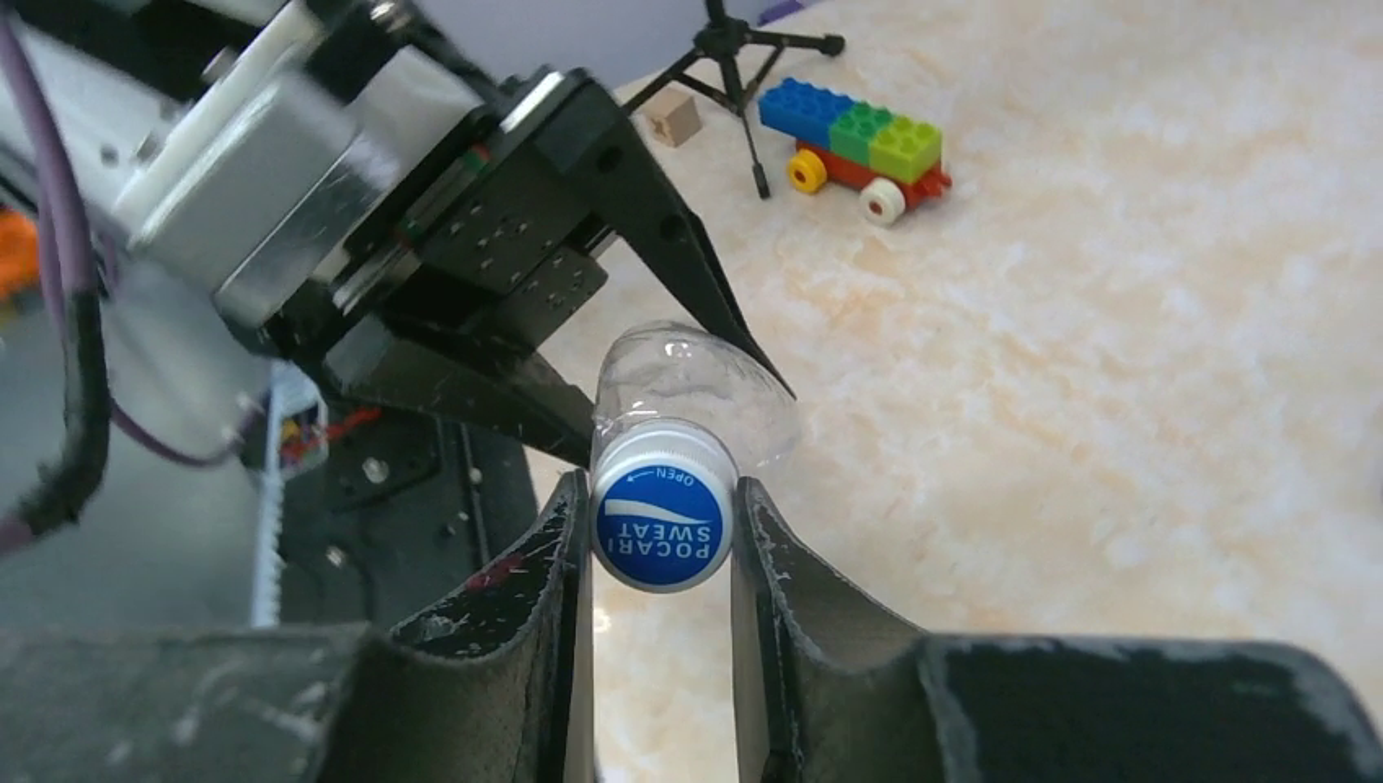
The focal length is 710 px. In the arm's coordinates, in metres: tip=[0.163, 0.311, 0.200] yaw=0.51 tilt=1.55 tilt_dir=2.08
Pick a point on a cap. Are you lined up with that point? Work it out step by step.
Cap: at (664, 468)
Where the gripper would land if it went straight down: (673, 493)
Offset right in the picture ≈ 0.002 m
Offset up in the picture ≈ -0.005 m (measured parallel to the ground, though from here the point appears above the landing spot)
Picture right, in the arm's axes = (cos(yaw), sin(yaw)) = (cos(0.51), sin(0.51)) = (0.873, 0.488)
Picture up, in the arm's axes = (-sin(yaw), cos(yaw)) = (-0.488, 0.873)
Move = offset right · picture right + offset up · picture up = 0.002 · (0.873, 0.488) + (-0.005) · (-0.488, 0.873) = (0.004, -0.003) m
New position = tip + move = (0.163, 0.311) + (0.004, -0.003) = (0.167, 0.308) m
Distance to move = √(0.004² + (-0.003)²) = 0.005 m
Lined up (within 0.02 m)? 0.005 < 0.02, so yes
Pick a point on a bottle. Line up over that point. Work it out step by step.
Bottle: at (698, 428)
Where the gripper would land if it went straight down: (673, 493)
Offset right in the picture ≈ 0.007 m
Offset up in the picture ≈ 0.009 m
Picture right, in the arm's axes = (cos(yaw), sin(yaw)) = (cos(0.51), sin(0.51)) = (0.873, 0.488)
Picture up, in the arm's axes = (-sin(yaw), cos(yaw)) = (-0.488, 0.873)
Move = offset right · picture right + offset up · picture up = 0.007 · (0.873, 0.488) + 0.009 · (-0.488, 0.873) = (0.002, 0.011) m
New position = tip + move = (0.163, 0.311) + (0.002, 0.011) = (0.165, 0.322) m
Distance to move = √(0.002² + 0.011²) = 0.011 m
Lined up before the move (within 0.02 m)? 0.011 < 0.02, so yes
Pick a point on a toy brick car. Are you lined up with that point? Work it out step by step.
Toy brick car: at (866, 147)
Where the gripper would land if it went straight down: (673, 493)
Offset right in the picture ≈ 0.091 m
Offset up in the picture ≈ 0.316 m
Picture right, in the arm's axes = (cos(yaw), sin(yaw)) = (cos(0.51), sin(0.51)) = (0.873, 0.488)
Picture up, in the arm's axes = (-sin(yaw), cos(yaw)) = (-0.488, 0.873)
Move = offset right · picture right + offset up · picture up = 0.091 · (0.873, 0.488) + 0.316 · (-0.488, 0.873) = (-0.075, 0.320) m
New position = tip + move = (0.163, 0.311) + (-0.075, 0.320) = (0.088, 0.631) m
Distance to move = √((-0.075)² + 0.320²) = 0.329 m
Lined up (within 0.02 m)? 0.329 ≥ 0.02, so no
